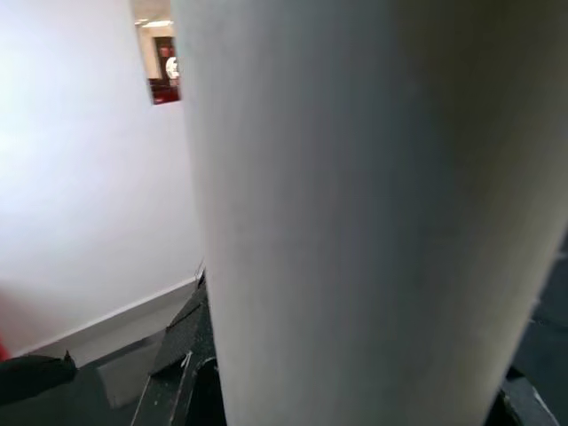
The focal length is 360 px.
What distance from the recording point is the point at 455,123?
4.3 cm

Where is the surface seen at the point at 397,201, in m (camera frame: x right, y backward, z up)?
(0.014, -0.045, 0.001)

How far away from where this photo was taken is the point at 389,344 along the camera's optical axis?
5.4 cm

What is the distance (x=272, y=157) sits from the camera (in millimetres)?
47

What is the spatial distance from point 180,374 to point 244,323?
0.017m

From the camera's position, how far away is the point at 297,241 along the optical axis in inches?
1.95

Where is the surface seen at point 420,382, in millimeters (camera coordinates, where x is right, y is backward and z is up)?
(22, -58, -28)

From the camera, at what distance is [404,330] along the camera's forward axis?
53 millimetres

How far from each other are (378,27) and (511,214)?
0.030 metres

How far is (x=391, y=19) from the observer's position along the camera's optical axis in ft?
0.129

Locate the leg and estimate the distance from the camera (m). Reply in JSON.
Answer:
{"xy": [355, 214], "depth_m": 0.047}

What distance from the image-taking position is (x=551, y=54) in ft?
0.136

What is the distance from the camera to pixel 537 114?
44mm

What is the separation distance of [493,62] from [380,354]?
0.141 ft
